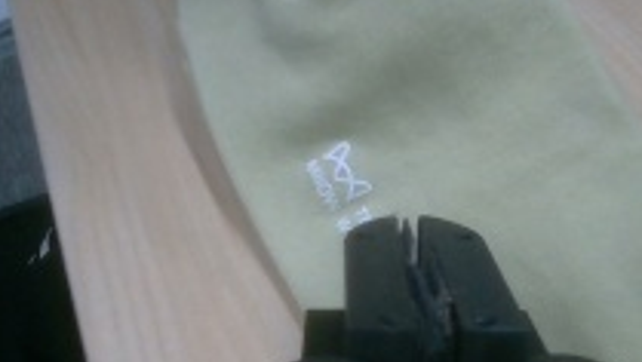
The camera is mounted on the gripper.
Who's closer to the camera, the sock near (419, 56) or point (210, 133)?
the sock near (419, 56)
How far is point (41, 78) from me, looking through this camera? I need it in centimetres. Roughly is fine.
19 centimetres
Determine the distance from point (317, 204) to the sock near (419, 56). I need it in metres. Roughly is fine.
0.04 metres
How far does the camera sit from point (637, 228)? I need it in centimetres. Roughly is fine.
12 centimetres
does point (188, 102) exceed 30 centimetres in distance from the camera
no
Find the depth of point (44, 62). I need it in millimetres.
196 millimetres
